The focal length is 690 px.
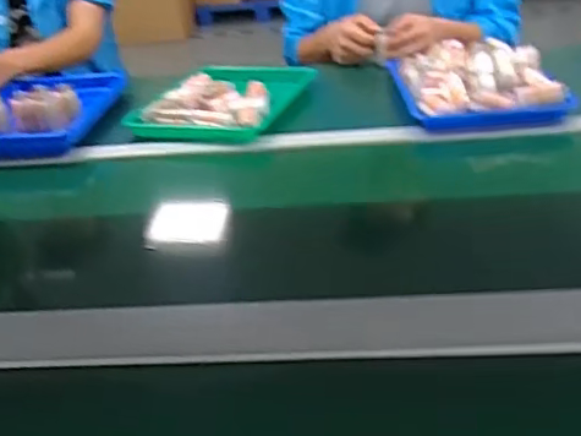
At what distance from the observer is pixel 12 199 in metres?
1.475

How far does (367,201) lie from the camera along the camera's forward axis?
2088 millimetres

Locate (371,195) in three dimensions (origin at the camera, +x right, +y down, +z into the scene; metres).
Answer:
(0.245, -0.069, 2.099)

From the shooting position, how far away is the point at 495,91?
1.080 m

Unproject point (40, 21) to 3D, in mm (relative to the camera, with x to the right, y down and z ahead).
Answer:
(-594, -468, 1623)

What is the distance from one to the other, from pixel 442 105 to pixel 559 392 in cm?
52.4

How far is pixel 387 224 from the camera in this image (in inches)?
79.32

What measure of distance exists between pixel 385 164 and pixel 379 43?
67.8 cm

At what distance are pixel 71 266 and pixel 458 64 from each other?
1.002 metres

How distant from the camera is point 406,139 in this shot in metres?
1.119

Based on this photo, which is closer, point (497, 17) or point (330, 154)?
point (497, 17)

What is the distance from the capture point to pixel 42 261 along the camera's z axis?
1.607 m

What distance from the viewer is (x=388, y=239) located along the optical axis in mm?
2039

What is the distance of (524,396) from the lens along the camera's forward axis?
733 mm

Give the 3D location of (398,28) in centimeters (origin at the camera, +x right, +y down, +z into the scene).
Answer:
(21.9, -38.5, 140.9)

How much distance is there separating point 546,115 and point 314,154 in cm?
110.0

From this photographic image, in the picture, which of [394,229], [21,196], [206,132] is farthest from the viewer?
[394,229]

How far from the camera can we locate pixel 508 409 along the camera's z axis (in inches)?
29.12

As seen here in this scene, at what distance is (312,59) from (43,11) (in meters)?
0.649

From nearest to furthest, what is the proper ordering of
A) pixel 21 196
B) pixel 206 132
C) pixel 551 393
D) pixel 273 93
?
pixel 551 393
pixel 206 132
pixel 273 93
pixel 21 196

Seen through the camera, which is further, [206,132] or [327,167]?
[327,167]

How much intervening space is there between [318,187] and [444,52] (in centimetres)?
95.1

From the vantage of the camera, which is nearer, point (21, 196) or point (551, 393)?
point (551, 393)
